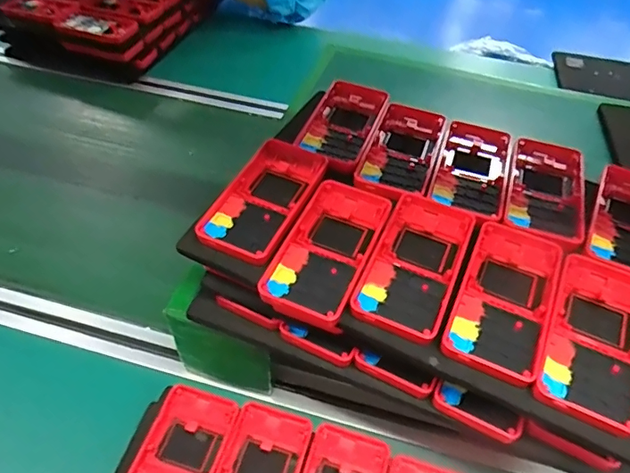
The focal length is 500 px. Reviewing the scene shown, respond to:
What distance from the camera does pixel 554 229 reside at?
1.349ft

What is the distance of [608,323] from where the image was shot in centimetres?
35.9

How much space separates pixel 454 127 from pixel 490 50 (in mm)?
1042

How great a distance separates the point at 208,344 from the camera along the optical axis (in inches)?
17.62

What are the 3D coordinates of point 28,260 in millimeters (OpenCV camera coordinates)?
(-362, 30, 634)

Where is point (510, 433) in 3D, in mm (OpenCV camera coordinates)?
(133, 133, 341)

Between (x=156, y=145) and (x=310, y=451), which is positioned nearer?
(x=310, y=451)

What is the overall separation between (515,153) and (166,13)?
29.85 inches

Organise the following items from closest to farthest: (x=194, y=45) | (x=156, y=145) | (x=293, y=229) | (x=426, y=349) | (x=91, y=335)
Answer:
(x=426, y=349) → (x=293, y=229) → (x=91, y=335) → (x=156, y=145) → (x=194, y=45)

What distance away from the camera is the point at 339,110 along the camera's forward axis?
52.5 centimetres

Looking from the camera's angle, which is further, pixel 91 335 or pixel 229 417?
pixel 91 335

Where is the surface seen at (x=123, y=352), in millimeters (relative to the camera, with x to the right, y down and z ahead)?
(-193, 117, 508)

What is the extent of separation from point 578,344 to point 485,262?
0.276ft

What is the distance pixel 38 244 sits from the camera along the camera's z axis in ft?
2.042

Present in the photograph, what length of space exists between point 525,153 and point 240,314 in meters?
0.305

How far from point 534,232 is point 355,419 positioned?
0.773ft

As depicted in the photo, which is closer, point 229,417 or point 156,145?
point 229,417

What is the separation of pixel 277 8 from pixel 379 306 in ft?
2.724

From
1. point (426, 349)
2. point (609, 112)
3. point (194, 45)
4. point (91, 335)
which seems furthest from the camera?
point (194, 45)

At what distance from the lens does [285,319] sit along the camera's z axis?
1.270 feet

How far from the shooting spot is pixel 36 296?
529mm

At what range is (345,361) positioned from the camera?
1.232 feet

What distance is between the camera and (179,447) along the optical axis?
1.343 feet
